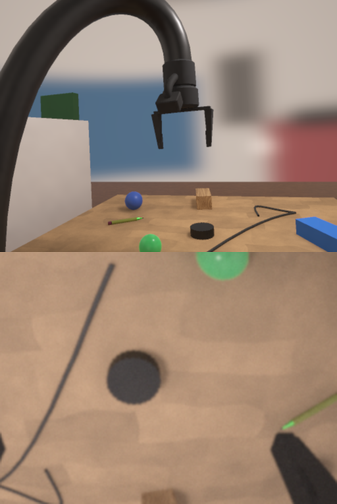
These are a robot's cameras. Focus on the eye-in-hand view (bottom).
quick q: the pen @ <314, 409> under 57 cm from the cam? yes
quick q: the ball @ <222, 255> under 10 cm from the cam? no
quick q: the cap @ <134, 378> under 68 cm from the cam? yes
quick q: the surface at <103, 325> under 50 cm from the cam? yes
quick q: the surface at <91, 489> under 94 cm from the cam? yes
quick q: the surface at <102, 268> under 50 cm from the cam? yes
